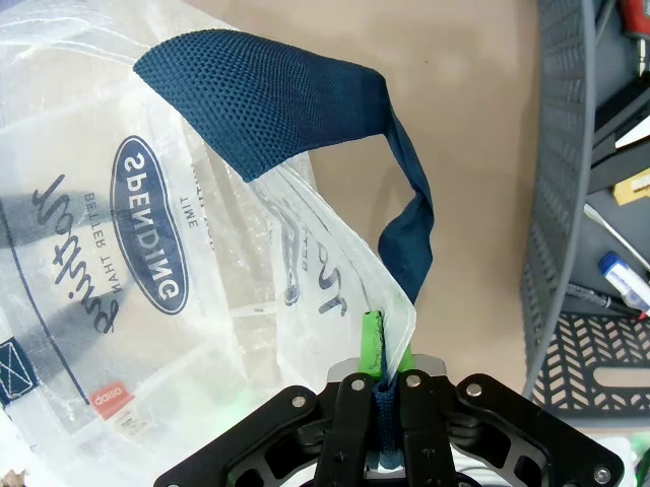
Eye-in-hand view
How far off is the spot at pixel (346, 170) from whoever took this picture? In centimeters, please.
30.3 cm from the camera.
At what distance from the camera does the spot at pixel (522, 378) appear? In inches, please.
11.9 in or so.
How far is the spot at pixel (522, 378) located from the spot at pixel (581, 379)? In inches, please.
Just about 4.4 in.
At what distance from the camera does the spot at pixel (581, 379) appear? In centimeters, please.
19.8 cm from the camera.
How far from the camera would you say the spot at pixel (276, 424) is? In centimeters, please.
The camera is 8.9 cm from the spot at pixel (276, 424).
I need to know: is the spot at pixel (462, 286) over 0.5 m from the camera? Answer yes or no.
No
